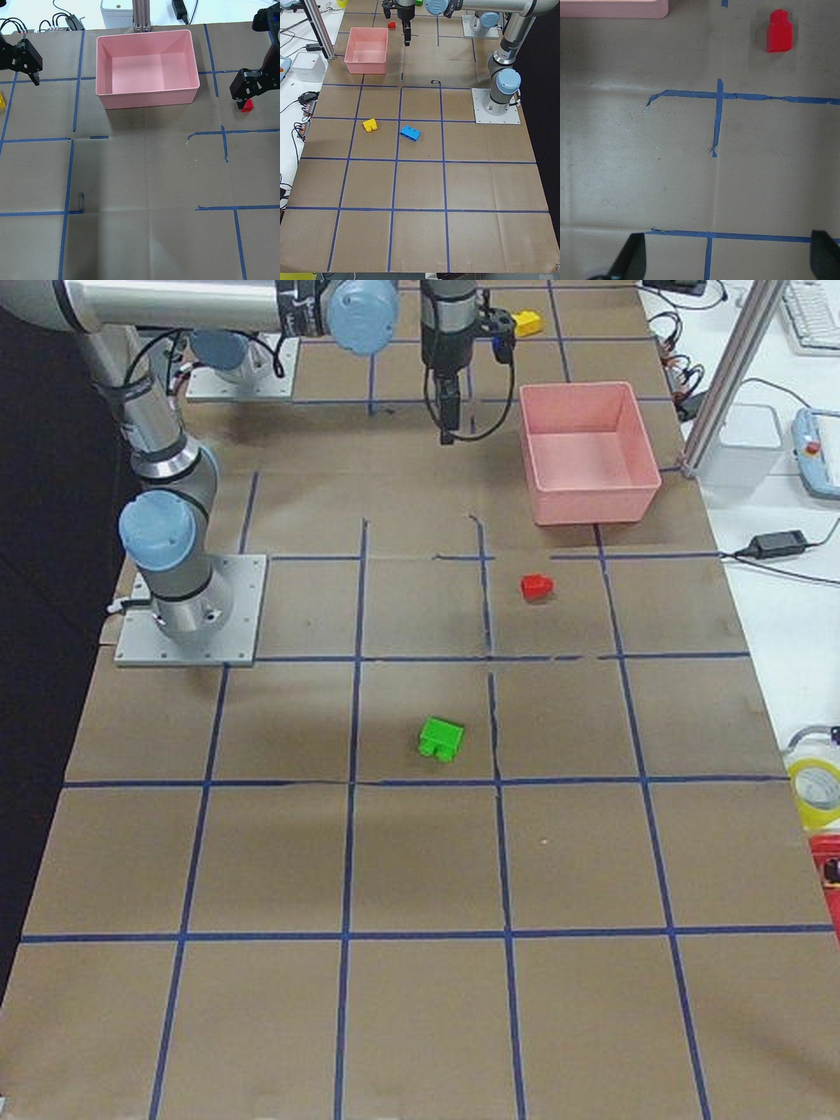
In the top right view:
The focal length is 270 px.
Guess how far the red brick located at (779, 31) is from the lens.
396 mm
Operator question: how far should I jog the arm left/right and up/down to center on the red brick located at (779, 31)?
Right by 93 mm / up by 189 mm
